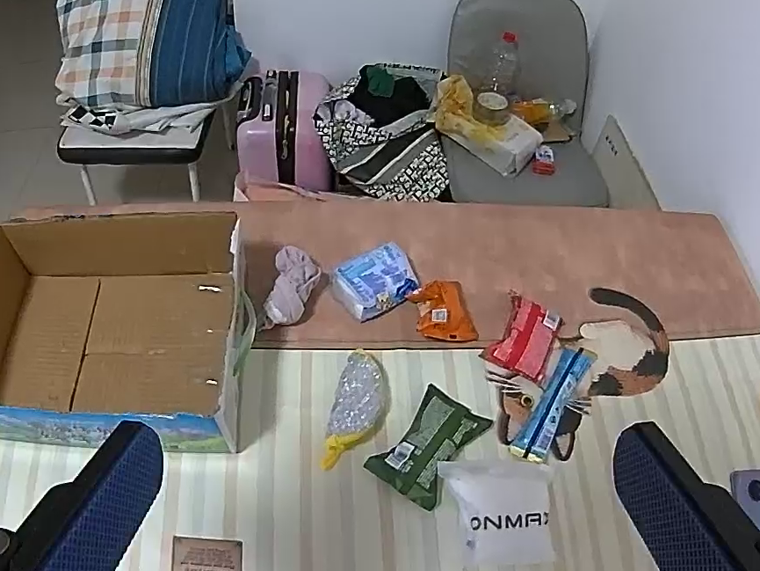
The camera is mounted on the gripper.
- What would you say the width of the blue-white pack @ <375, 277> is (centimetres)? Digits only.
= 10.1
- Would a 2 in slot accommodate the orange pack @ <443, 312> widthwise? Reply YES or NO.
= NO
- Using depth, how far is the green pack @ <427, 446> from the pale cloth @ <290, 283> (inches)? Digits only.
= 9.7
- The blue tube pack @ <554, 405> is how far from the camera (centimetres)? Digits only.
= 58.4
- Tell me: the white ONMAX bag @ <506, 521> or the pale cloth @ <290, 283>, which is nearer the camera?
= white ONMAX bag
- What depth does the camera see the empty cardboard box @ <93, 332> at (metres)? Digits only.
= 0.601
